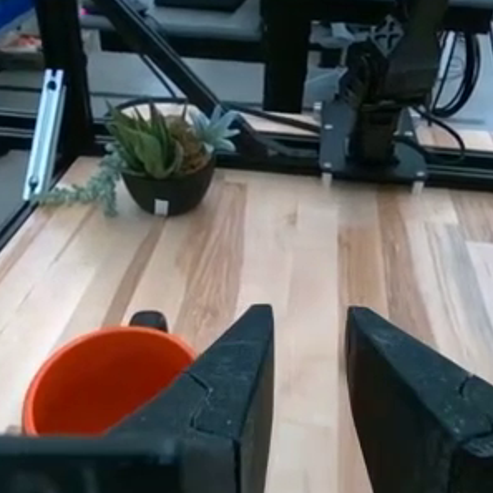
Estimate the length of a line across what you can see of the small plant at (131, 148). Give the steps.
True span: about 7.0 cm
Opposite edges: (111, 110), (146, 176)
Span in the image = sqrt((146 - 111)^2 + (176 - 110)^2) = 75 px
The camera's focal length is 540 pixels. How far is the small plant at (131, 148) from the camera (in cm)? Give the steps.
Distance = focal length * true span / span in the image = 540 * 7.0 / 75 = 50.4 cm
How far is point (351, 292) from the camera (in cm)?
48.4
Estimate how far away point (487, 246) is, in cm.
55.1
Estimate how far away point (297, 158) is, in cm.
64.9
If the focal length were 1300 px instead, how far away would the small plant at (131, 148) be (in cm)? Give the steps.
Distance = focal length * true span / span in the image = 1300 * 7.0 / 75 = 121.3 cm
